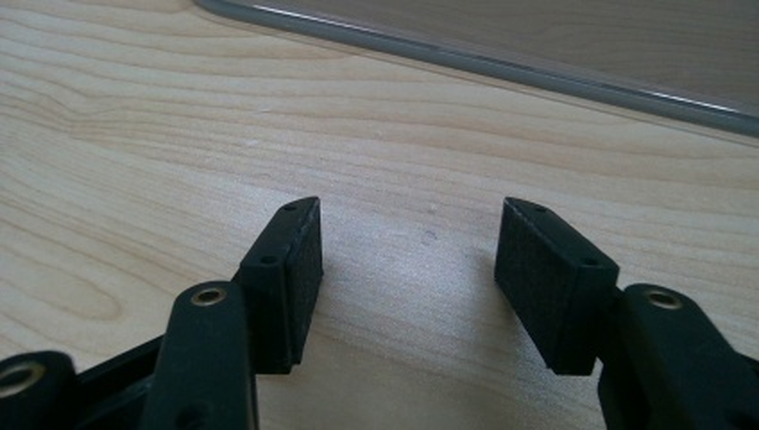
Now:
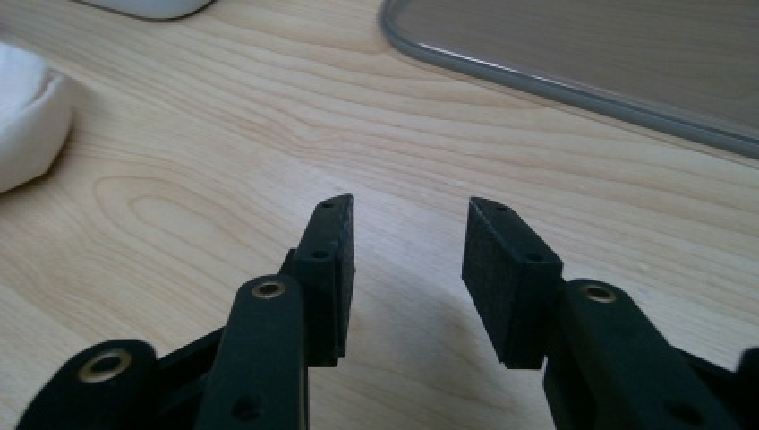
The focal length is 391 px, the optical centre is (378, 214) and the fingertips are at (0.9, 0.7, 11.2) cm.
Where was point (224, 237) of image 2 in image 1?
out of view
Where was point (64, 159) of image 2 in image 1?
out of view
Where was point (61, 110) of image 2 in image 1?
out of view
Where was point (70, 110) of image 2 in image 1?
out of view
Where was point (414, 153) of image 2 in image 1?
[204, 115]
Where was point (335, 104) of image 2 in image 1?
[121, 71]
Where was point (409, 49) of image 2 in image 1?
[217, 6]
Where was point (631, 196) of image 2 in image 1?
[428, 137]
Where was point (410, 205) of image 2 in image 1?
[194, 171]
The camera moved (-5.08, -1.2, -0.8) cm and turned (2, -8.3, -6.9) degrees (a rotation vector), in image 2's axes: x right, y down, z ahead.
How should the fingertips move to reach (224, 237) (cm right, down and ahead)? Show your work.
Same point in image 1: out of view, so can't triangulate
Depth ≈ 13.9 cm
Right of the camera = (x − centre x) × depth / focal length = (224 − 378) × 13.9 / 391 = -5.5 cm
Down from the camera = (y − centre y) × depth / focal length = (237 − 214) × 13.9 / 391 = 0.8 cm
Offset = (right, down, depth) − fingertips = (-5.5, 0.8, 13.9) − (0.9, 0.7, 11.2) = (-6.4, 0.1, 2.7) cm
Between the fingers? no
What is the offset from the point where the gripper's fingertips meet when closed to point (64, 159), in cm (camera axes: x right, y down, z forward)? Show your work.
Same point in image 1: out of view, so can't triangulate
Depth ≈ 16.5 cm
Right of the camera ≈ -13.4 cm
Down from the camera ≈ -2.4 cm
Offset = (right, down, depth) − fingertips = (-13.4, -2.4, 16.5) − (0.9, 0.7, 11.2) = (-14.3, -3.1, 5.3) cm
Between the fingers? no
